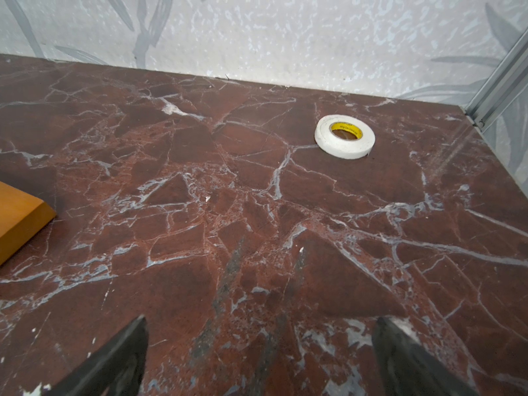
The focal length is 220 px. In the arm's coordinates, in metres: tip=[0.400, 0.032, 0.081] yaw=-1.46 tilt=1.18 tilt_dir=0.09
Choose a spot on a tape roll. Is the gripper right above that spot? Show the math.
Tape roll: at (346, 138)
Where the gripper would land: (255, 355)
Offset right in the image ~ 0.116 m
Offset up in the image ~ 0.225 m
Image right, in the arm's axes = (cos(yaw), sin(yaw)) = (cos(-1.46), sin(-1.46)) = (0.111, -0.994)
Image up, in the arm's axes = (-sin(yaw), cos(yaw)) = (0.994, 0.111)
Move = offset right * image right + offset up * image up = 0.116 * (0.111, -0.994) + 0.225 * (0.994, 0.111) = (0.237, -0.090) m
Goal = tip + move = (0.400, 0.032) + (0.237, -0.090) = (0.637, -0.058) m
Length of the move = sqrt(0.237**2 + (-0.090)**2) = 0.254 m
Lined up (within 0.02 m)? 0.254 >= 0.02, so no
